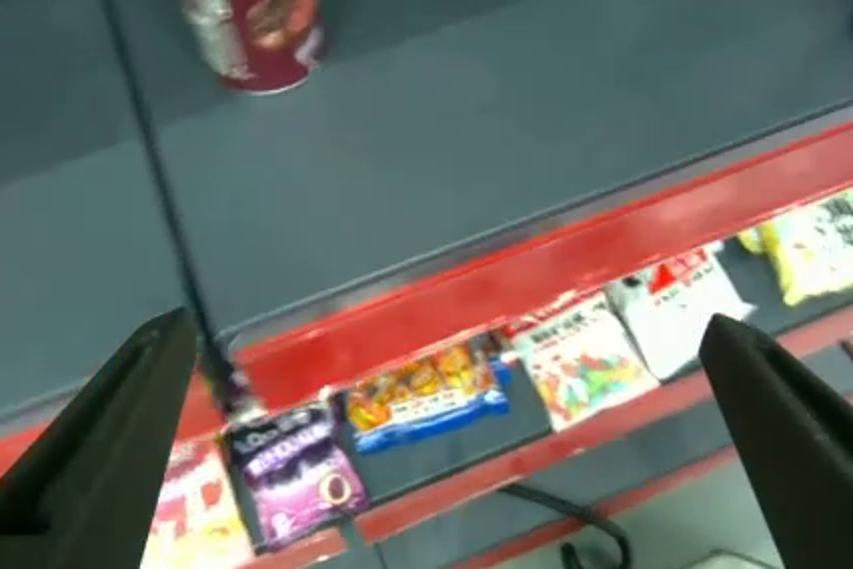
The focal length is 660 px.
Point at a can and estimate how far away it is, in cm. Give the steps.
Position in the image: (259, 33)
Opposite edges: (201, 43), (323, 43)
Size in pixels = 323 - 201 = 122 px
Actual size ~ 6.2 cm
Depth = focal length * actual size / size in pixels = 660 * 6.2 / 122 = 33.5 cm
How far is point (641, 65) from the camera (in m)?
0.34
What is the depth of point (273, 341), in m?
0.29
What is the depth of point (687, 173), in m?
0.31
